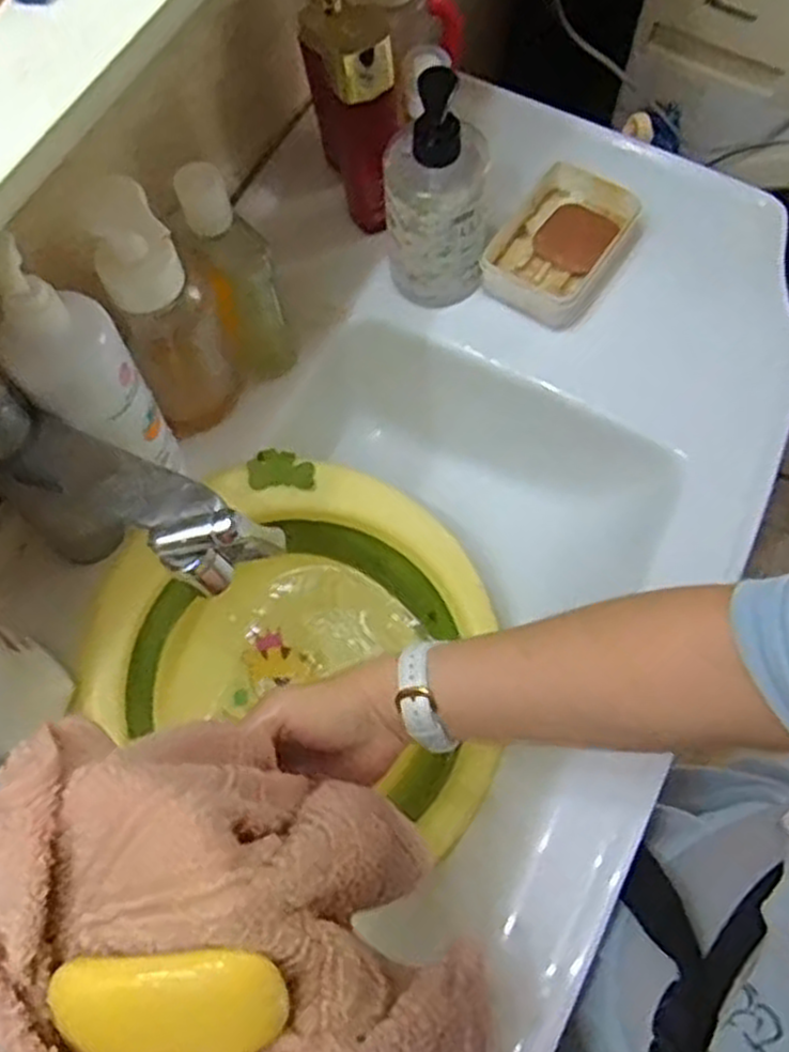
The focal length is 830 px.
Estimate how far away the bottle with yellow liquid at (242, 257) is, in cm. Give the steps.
Endpoints: (193, 162), (286, 372)
Actual span ≈ 15.4 cm
Apparent span = √((286 - 193)² + (372 - 162)²) = 230 px
Distance from the camera = focal length · actual span / apparent span = 830 · 15.4 / 230 = 55.6 cm
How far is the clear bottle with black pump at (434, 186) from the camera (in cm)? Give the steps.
Endpoints: (434, 66), (434, 308)
Actual span ≈ 16.6 cm
Apparent span = 308 - 66 = 242 px
Distance from the camera = focal length · actual span / apparent span = 830 · 16.6 / 242 = 56.9 cm
